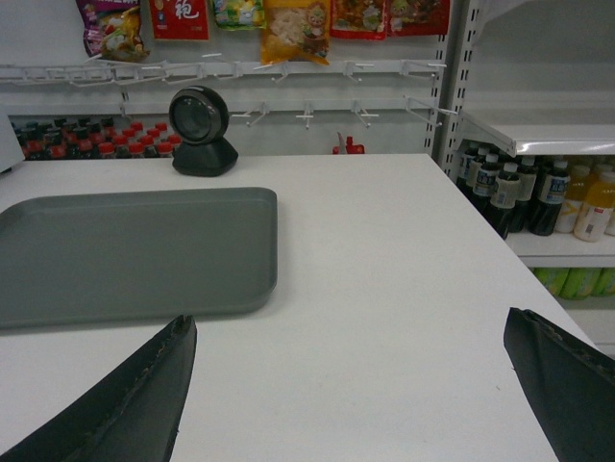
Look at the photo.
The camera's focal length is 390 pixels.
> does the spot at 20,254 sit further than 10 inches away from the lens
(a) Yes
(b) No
(a) Yes
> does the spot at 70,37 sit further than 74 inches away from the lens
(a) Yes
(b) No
(b) No
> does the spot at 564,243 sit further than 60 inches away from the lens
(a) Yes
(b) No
(b) No
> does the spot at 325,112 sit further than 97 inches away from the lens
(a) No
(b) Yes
(a) No
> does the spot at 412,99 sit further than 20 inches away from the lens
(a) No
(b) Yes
(b) Yes
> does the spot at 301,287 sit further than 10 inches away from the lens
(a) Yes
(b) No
(a) Yes
